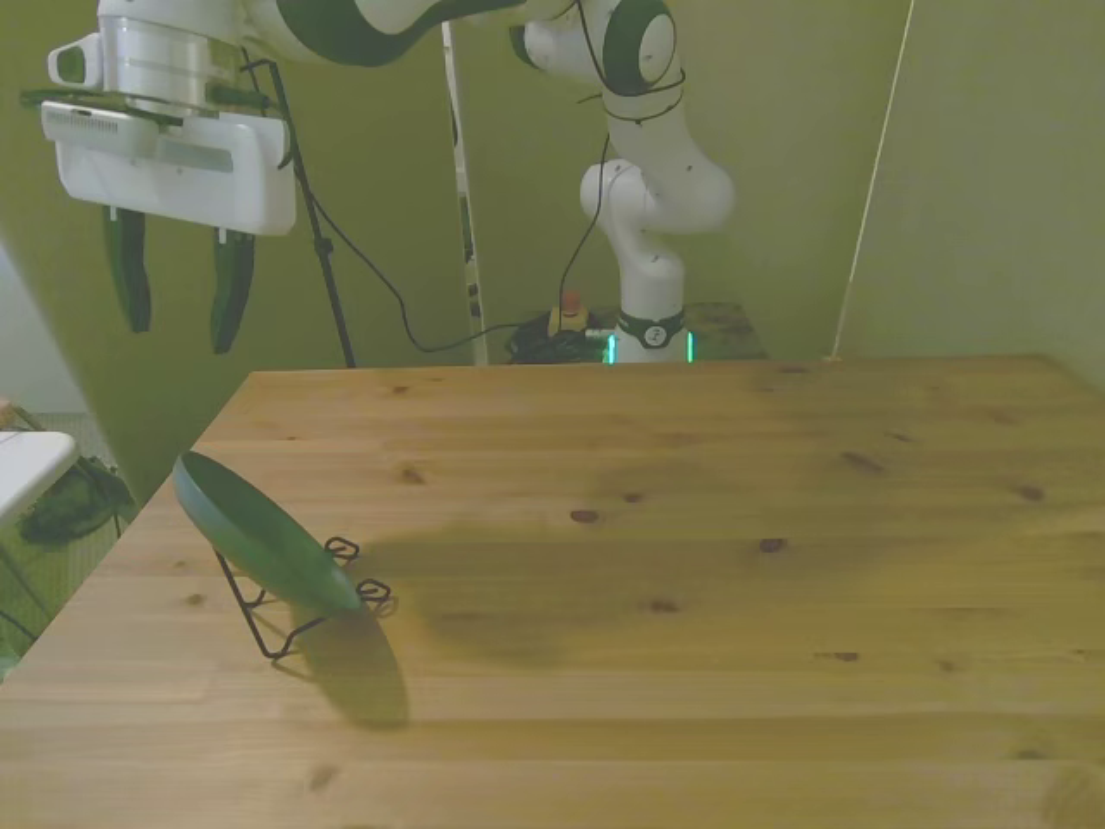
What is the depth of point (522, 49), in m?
0.834
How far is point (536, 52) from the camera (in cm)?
82.4
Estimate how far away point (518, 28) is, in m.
0.810
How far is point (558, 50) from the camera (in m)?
0.792
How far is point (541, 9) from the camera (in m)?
0.697
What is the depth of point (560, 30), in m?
0.773
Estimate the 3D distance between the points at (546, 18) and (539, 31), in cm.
2.4
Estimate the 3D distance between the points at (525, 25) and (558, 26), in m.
0.056
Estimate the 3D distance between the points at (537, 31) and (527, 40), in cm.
2.3
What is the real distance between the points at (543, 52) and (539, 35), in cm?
2.0
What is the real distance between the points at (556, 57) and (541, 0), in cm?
11.3
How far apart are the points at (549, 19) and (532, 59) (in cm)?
7.7
